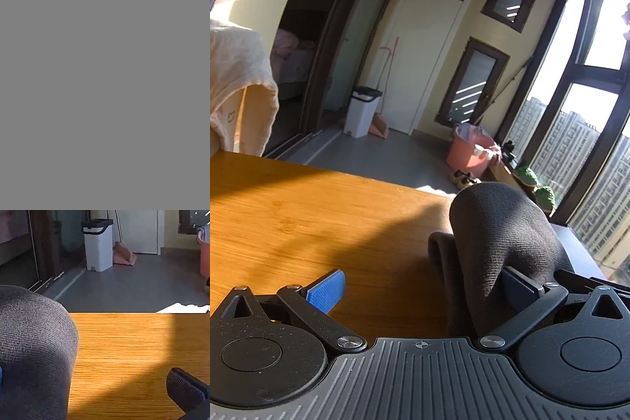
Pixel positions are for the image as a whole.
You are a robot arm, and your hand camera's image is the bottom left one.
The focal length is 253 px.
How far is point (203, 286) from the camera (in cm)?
166.6
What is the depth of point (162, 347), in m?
0.255
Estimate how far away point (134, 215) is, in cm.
224.3
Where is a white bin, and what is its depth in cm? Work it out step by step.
Position in the image: (97, 245)
Endpoints: (97, 219), (97, 271)
Span in pixels = 271 − 219 = 52 px
Actual span ≈ 42.6 cm
Distance from the camera = focal length × actual span / span in pixels = 253 × 42.6 / 52 = 207.3 cm
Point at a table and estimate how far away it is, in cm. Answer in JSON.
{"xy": [166, 343], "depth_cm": 26.0}
